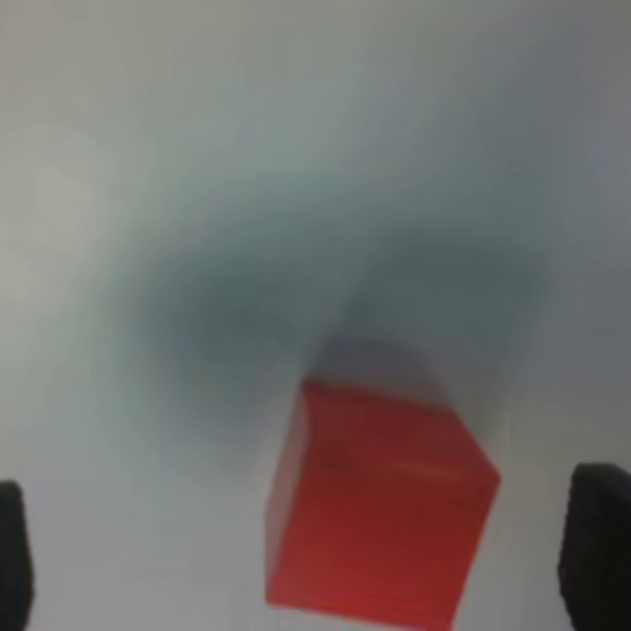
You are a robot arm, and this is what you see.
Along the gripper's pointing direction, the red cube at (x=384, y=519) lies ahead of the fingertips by 3.1 centimetres.
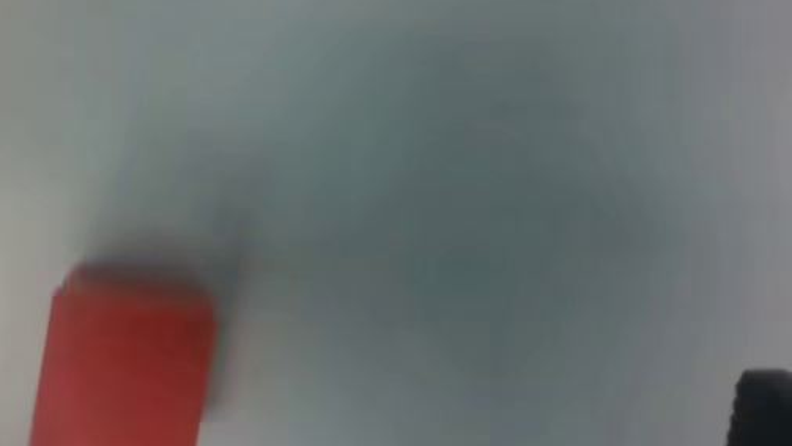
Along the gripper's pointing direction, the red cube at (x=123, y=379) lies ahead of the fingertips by 9.9 centimetres.
